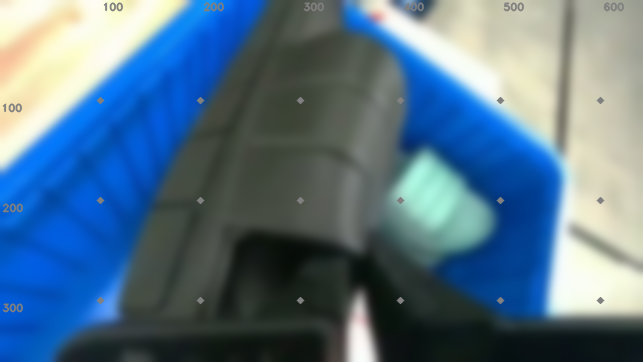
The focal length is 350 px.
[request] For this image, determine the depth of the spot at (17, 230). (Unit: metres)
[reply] 0.237 m.
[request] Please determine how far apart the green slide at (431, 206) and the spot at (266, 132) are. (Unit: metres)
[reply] 0.351 m.
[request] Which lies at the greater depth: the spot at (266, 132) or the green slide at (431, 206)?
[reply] The green slide at (431, 206).
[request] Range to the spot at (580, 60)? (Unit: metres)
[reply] 2.523 m.
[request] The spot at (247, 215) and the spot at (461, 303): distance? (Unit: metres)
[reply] 0.055 m.
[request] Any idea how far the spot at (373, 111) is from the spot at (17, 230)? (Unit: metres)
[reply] 0.257 m.
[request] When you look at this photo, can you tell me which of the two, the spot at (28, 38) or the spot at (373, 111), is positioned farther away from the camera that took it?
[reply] The spot at (28, 38).
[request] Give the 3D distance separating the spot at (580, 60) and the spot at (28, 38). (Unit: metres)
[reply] 3.139 m.
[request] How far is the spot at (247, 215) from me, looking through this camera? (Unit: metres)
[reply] 0.092 m.
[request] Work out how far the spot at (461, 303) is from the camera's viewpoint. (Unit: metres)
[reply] 0.061 m.
